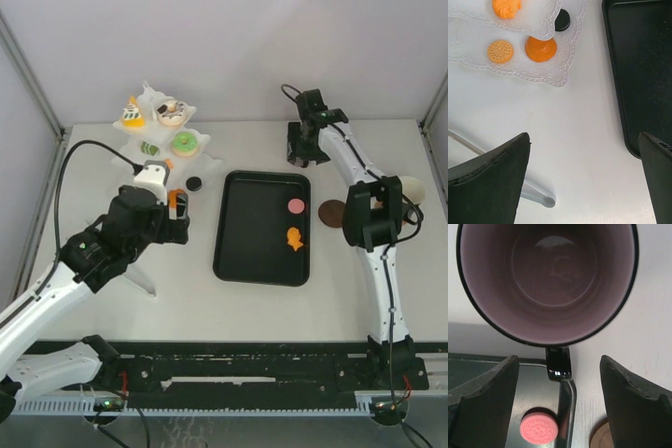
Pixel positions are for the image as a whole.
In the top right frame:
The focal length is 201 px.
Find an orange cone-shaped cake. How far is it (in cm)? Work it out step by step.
Pixel: (540, 49)
Opposite edges: (525, 48), (556, 50)
Apparent size = √((556 − 525)² + (50 − 48)²) = 31 px
Real size ≈ 5.9 cm
Distance from the camera = focal length × real size / apparent size = 201 × 5.9 / 31 = 38.3 cm
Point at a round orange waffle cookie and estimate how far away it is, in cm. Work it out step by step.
Pixel: (500, 51)
Opposite edges: (487, 51), (513, 51)
Apparent size = 513 − 487 = 26 px
Real size ≈ 4.8 cm
Distance from the camera = focal length × real size / apparent size = 201 × 4.8 / 26 = 37.1 cm
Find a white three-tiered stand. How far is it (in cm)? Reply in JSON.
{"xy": [462, 56], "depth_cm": 38.3}
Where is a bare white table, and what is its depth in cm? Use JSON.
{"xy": [584, 102], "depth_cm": 38.7}
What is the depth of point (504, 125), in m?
0.37
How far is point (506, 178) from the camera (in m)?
0.10
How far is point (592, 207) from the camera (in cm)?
35.5
